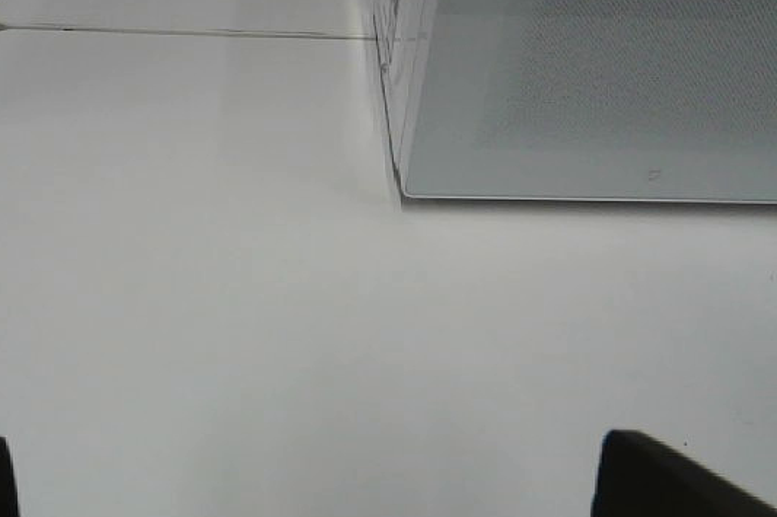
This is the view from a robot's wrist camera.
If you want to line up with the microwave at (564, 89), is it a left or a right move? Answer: Right!
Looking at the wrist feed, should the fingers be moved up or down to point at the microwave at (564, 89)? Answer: Up, in its own frame.
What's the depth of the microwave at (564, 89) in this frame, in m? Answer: 0.462 m or so.
